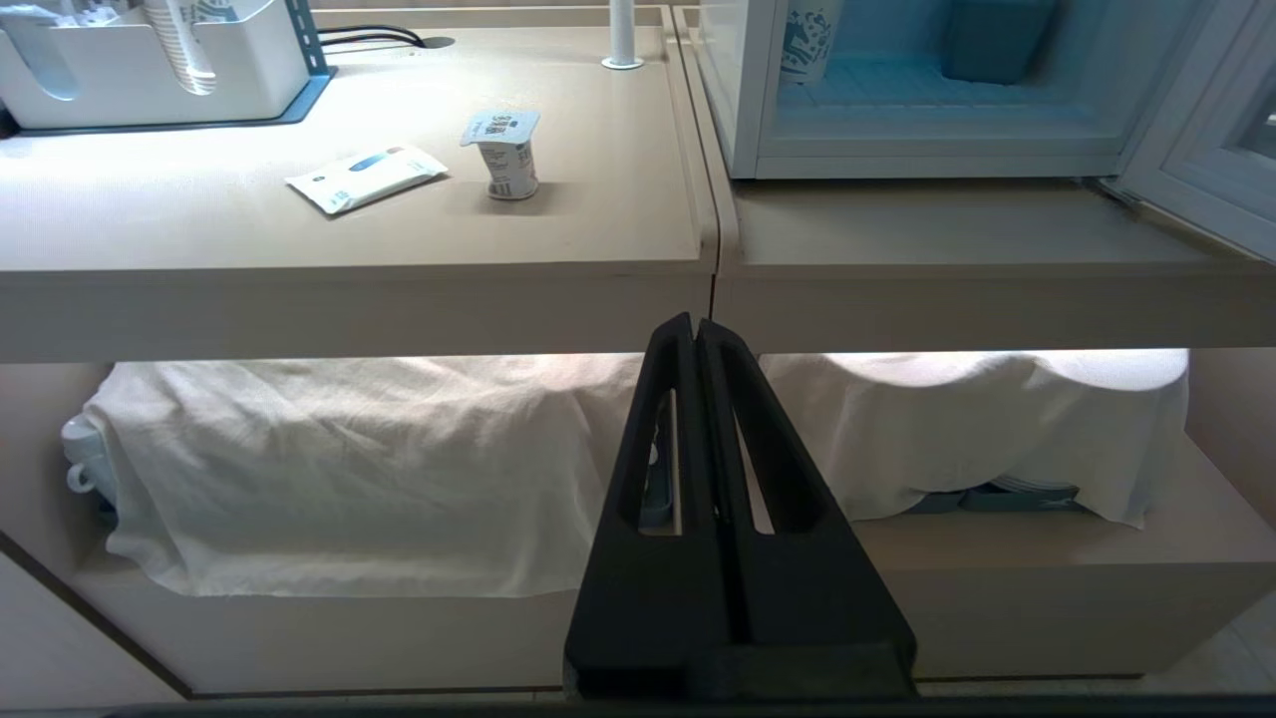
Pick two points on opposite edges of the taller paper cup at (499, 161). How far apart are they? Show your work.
Real size ~ 7.5 cm
Edges: (499, 111), (499, 198)
Size in pixels = 198 - 111 = 87 px
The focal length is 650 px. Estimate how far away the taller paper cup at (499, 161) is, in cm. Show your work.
Distance from the camera = focal length * real size / size in pixels = 650 * 7.5 / 87 = 56.0 cm
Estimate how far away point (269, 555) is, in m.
0.865
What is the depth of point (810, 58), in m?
0.638
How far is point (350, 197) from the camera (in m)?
0.581
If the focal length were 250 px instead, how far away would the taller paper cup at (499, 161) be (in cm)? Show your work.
Distance from the camera = focal length * real size / size in pixels = 250 * 7.5 / 87 = 21.6 cm
